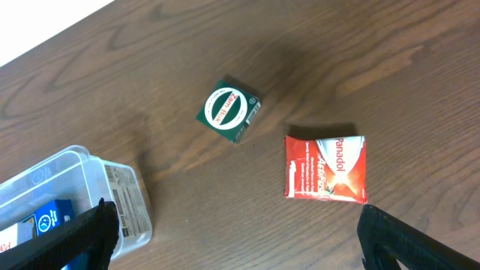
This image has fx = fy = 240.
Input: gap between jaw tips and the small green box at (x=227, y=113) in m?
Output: 0.22m
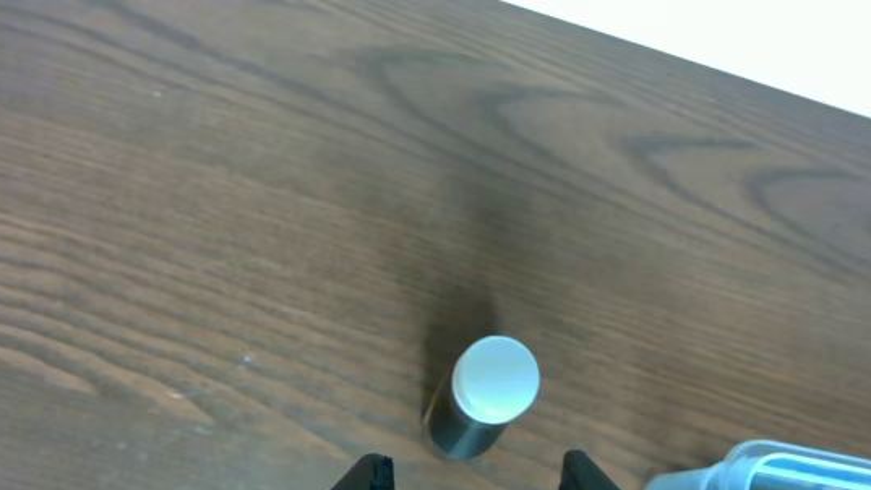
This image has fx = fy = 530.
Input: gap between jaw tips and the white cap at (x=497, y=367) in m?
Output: 0.09m
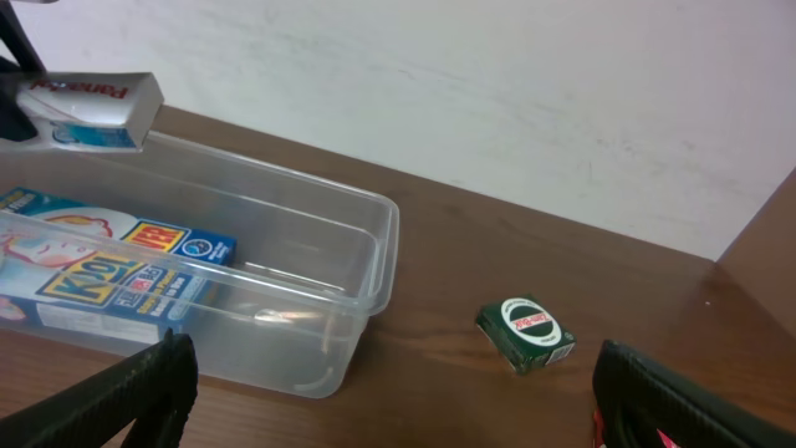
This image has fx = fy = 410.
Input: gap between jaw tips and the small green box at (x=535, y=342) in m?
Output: 0.28m
